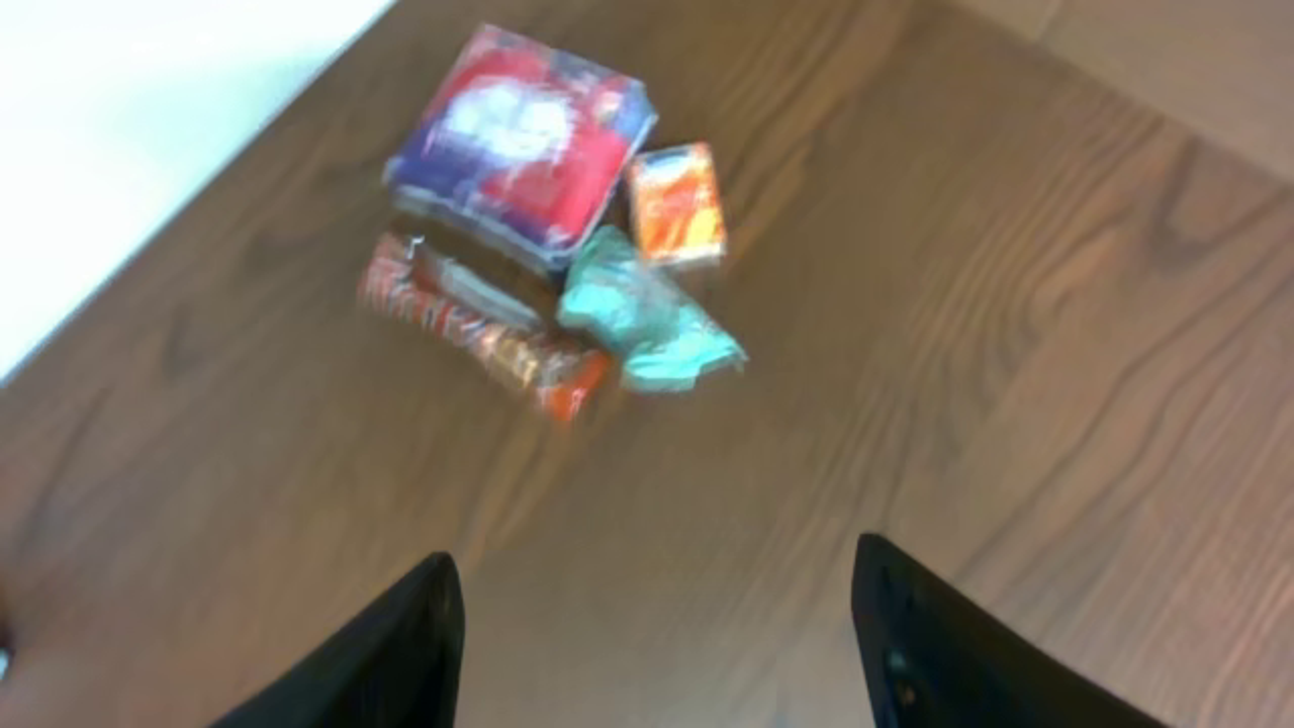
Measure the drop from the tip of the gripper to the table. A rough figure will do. 30 cm
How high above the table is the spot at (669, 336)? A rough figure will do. 3 cm
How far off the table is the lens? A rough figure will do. 40 cm
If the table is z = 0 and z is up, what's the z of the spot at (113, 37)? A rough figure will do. 13 cm
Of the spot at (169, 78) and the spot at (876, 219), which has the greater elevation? the spot at (169, 78)
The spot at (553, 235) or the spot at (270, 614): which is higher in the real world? the spot at (553, 235)
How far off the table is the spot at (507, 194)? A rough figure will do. 5 cm
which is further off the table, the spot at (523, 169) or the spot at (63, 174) the spot at (63, 174)
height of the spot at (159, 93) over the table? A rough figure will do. 9 cm
